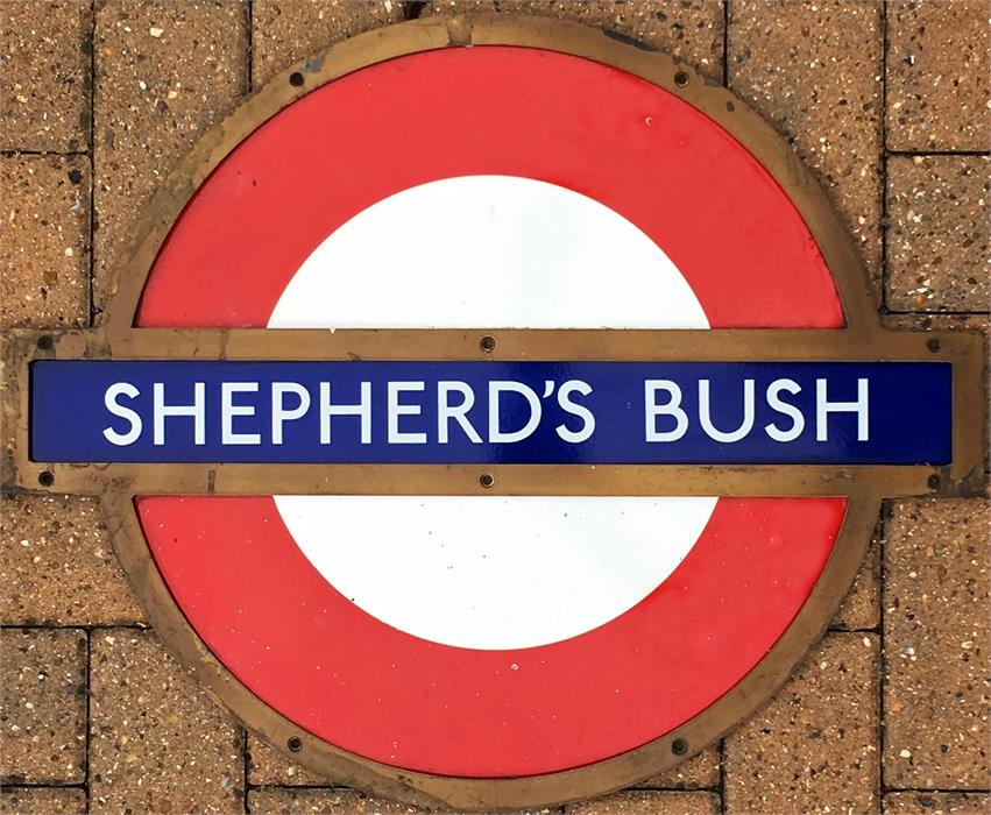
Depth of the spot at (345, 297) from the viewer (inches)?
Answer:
About 34.8 in.
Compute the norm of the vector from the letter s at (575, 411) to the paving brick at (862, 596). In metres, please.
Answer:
About 0.220 m.
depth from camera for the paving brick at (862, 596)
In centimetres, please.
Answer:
About 90.1 cm.
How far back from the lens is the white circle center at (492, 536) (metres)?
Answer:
About 0.887 m.
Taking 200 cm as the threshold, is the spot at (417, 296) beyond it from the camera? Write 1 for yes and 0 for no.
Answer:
0
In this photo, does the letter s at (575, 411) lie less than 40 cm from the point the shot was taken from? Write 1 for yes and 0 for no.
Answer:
0
